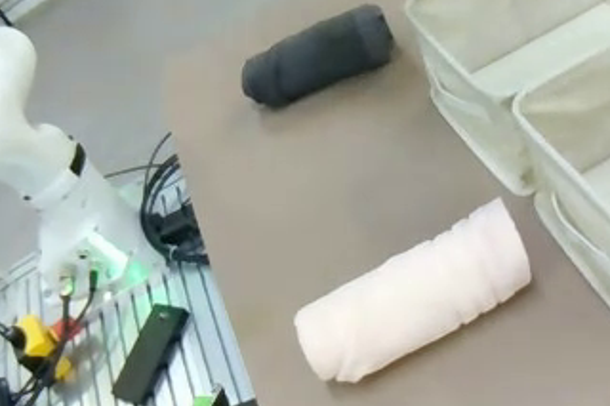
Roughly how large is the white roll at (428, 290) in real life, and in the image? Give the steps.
Actual size ≈ 21.0 cm
Edge pixels: (307, 359), (519, 239)
Size in the image = √((519 - 307)² + (359 - 239)²) = 244 px
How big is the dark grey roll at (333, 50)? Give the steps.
Actual size ≈ 20.5 cm
Edge pixels: (242, 88), (387, 29)
Size in the image = √((387 - 242)² + (88 - 29)²) = 157 px
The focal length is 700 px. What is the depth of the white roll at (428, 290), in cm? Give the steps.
Depth = focal length × actual size / size in the image = 700 × 21.0 / 244 = 60.2 cm
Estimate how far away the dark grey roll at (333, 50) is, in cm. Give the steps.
Depth = focal length × actual size / size in the image = 700 × 20.5 / 157 = 91.4 cm
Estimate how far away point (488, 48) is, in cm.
83.3
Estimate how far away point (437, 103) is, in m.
0.816
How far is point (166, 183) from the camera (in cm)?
109.1
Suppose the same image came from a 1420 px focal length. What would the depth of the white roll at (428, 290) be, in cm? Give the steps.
Depth = focal length × actual size / size in the image = 1420 × 21.0 / 244 = 122.2 cm
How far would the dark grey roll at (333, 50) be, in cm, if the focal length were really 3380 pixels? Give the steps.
Depth = focal length × actual size / size in the image = 3380 × 20.5 / 157 = 441.3 cm
